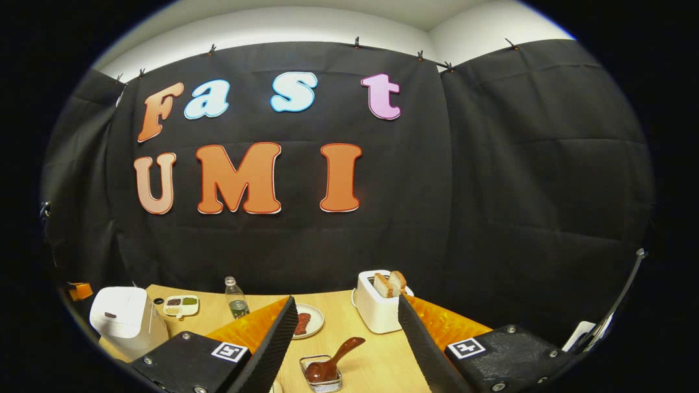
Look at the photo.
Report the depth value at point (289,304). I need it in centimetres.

12.3 centimetres

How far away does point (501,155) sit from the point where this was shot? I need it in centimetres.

67.0 centimetres

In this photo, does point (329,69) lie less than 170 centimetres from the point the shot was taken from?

yes

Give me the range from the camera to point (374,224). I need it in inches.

35.3 inches

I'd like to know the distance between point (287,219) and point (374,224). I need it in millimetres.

370 millimetres

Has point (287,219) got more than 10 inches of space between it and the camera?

yes

